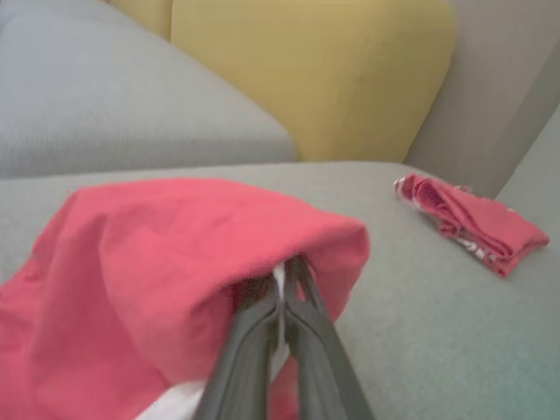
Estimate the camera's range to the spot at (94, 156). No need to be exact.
Somewhere near 49 cm.

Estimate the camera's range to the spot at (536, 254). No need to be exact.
Somewhere near 44 cm.

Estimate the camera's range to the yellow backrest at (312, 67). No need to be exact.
Somewhere near 73 cm.

